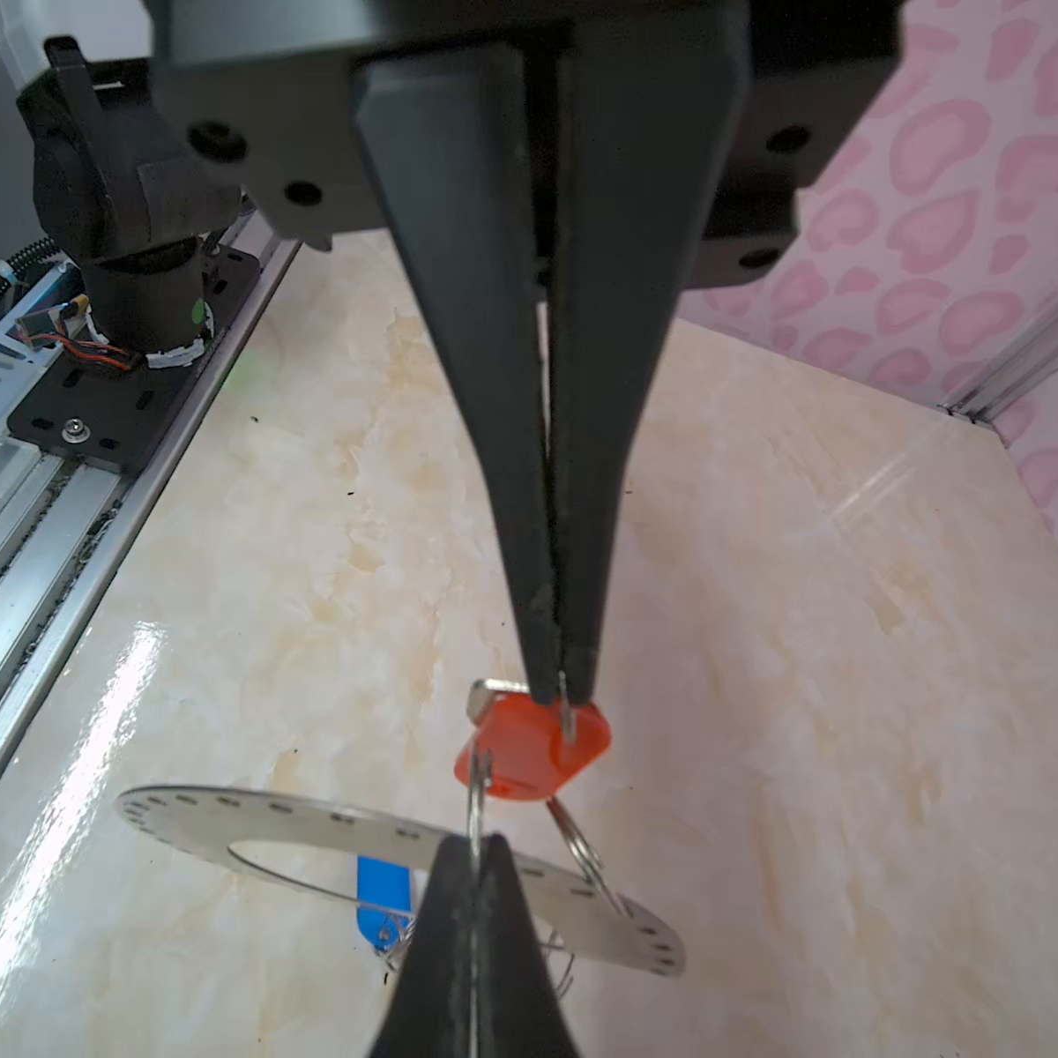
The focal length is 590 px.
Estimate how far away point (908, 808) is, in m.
0.345
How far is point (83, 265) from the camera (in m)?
0.317
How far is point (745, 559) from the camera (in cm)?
41.9
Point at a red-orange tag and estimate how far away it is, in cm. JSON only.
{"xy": [536, 762], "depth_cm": 10.7}
